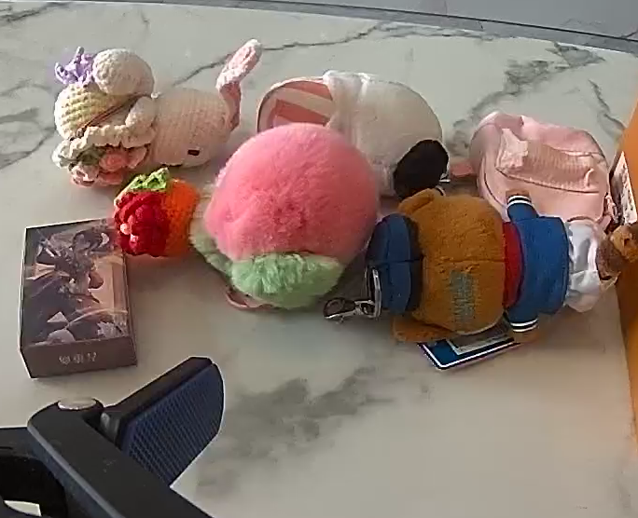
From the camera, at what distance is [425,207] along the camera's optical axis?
13.73 inches

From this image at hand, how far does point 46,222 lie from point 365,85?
0.698 ft

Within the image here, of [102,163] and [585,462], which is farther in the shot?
[102,163]

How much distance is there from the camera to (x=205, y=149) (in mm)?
434

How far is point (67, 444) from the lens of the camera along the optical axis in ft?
0.297

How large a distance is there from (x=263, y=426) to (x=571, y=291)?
0.163 m

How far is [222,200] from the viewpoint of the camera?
32.9cm

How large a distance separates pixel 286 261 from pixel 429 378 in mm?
94

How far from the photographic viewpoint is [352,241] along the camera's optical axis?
32.8cm

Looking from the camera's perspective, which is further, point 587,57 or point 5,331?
point 587,57

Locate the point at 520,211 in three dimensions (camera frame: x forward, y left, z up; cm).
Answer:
(34.3, -10.1, 2.3)

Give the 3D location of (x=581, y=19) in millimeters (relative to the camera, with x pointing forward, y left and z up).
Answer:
(1604, -656, 609)

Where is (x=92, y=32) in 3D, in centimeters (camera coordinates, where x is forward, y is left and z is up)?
(59.3, 21.3, 20.1)

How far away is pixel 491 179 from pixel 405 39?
266 mm

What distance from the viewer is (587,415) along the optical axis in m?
0.325

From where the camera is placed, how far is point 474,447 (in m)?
0.312

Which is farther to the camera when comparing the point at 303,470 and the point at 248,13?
the point at 248,13

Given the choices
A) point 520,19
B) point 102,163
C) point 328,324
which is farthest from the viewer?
point 520,19

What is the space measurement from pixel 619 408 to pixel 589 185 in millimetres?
142

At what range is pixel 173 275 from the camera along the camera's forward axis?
1.256 feet

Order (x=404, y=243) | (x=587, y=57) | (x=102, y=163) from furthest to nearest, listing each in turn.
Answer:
(x=587, y=57), (x=102, y=163), (x=404, y=243)

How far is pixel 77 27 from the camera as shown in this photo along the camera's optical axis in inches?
23.53

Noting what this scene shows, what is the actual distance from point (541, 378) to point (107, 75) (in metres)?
0.294
